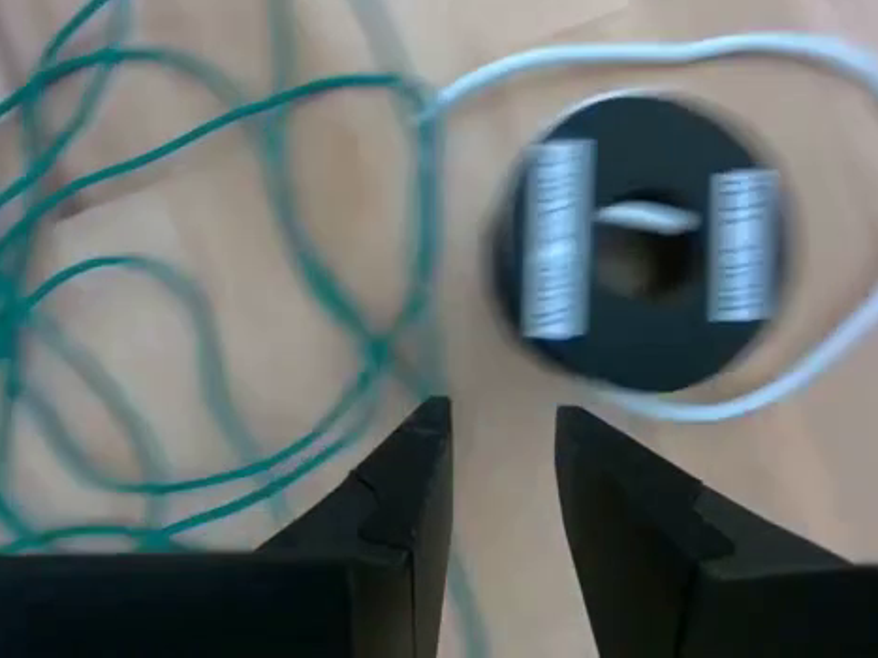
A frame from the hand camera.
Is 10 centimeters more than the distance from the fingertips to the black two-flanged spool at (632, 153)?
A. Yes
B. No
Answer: A
